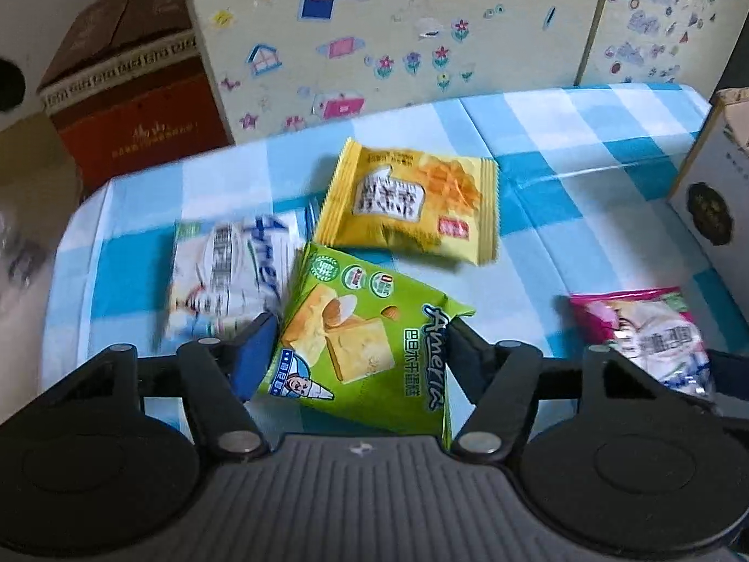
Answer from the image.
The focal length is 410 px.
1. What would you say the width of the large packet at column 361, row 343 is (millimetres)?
58mm.
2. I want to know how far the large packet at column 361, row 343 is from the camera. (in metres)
0.137m.
